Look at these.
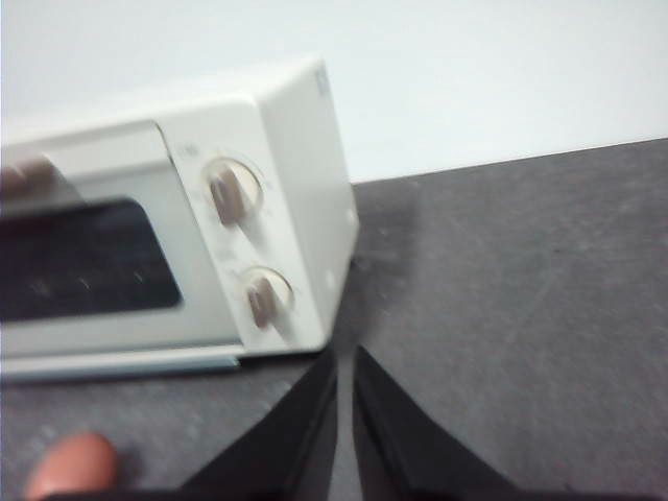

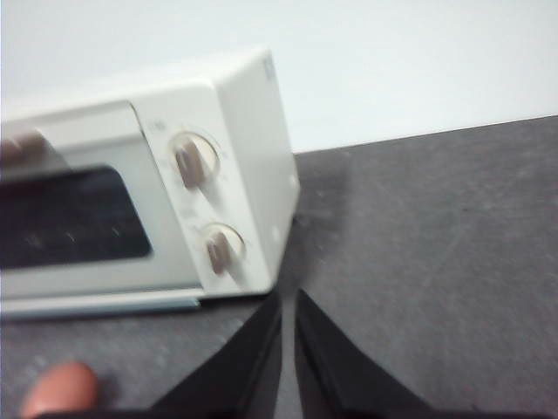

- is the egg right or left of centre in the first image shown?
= left
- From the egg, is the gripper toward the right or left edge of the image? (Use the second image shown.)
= right
